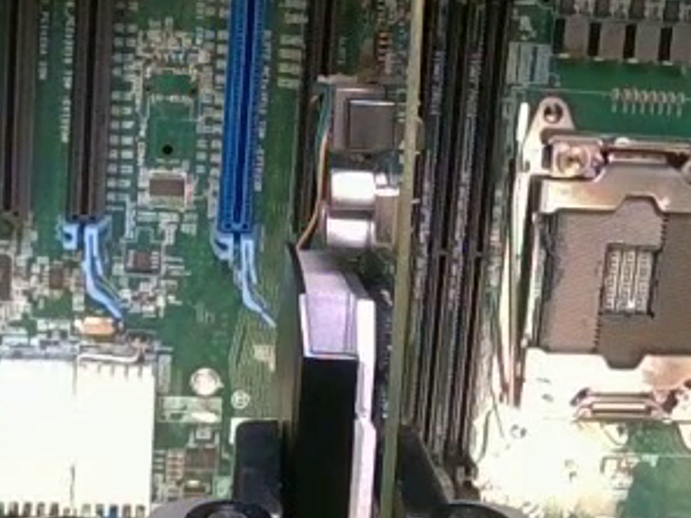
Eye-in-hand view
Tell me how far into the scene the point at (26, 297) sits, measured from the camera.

Its depth is about 25.0 cm.

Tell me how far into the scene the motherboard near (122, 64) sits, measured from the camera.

Its depth is about 24.0 cm.

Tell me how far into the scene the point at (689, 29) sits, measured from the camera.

Its depth is about 25.7 cm.

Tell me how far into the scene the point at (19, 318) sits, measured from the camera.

Its depth is about 25.1 cm.

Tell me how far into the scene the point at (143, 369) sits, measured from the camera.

Its depth is about 25.5 cm.

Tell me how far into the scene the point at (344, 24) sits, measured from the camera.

Its depth is about 24.3 cm.

